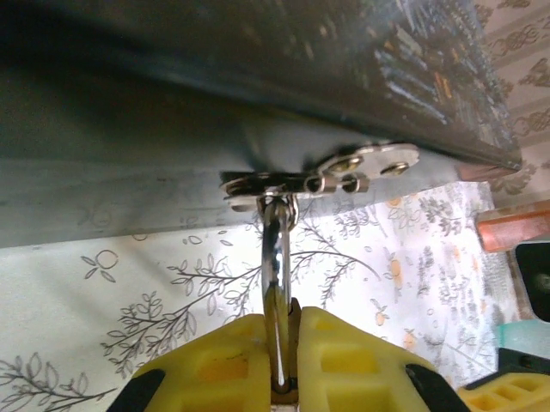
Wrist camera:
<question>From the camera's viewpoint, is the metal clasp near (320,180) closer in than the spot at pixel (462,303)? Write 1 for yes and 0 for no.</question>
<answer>1</answer>
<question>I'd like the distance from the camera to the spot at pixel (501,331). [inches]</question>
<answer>Around 14.6 inches.</answer>
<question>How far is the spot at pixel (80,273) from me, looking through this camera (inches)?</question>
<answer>Roughly 3.6 inches.</answer>
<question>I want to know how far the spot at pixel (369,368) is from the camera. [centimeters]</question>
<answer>Approximately 6.8 centimeters.</answer>
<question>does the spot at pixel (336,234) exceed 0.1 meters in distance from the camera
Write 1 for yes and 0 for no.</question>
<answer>1</answer>
